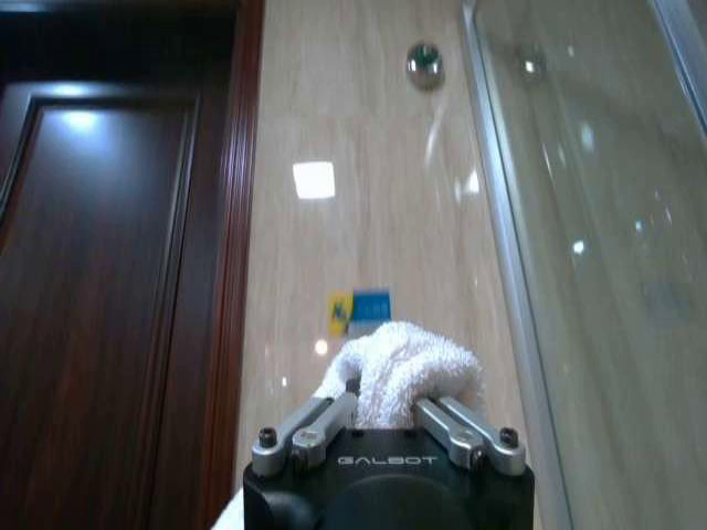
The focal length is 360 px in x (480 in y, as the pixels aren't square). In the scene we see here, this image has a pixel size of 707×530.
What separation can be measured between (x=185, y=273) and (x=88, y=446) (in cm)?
29.7

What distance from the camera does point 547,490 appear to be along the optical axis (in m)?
0.52

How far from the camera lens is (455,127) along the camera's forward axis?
2.597 feet

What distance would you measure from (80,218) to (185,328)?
1.150ft

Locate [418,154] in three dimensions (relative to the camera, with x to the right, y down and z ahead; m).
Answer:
(0.134, -0.185, 0.767)

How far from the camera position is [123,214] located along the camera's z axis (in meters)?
0.83

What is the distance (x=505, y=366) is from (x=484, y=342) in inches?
1.69

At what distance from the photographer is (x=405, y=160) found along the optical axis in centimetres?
76.1

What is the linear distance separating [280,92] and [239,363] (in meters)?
0.48

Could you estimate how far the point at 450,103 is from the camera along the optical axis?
2.680 feet

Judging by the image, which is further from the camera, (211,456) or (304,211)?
(304,211)

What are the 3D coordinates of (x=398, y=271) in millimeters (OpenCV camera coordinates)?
(78, 2, 657)

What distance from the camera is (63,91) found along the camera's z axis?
933mm

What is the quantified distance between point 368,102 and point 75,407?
764 millimetres

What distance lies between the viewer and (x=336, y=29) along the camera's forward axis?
35.28 inches

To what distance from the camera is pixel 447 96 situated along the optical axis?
825mm

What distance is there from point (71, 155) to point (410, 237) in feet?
2.78

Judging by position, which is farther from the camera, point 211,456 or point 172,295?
point 172,295

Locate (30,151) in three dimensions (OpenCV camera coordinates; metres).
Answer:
(-0.799, -0.217, 0.884)

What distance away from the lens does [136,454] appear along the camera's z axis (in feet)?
2.19

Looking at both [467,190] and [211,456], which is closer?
[211,456]
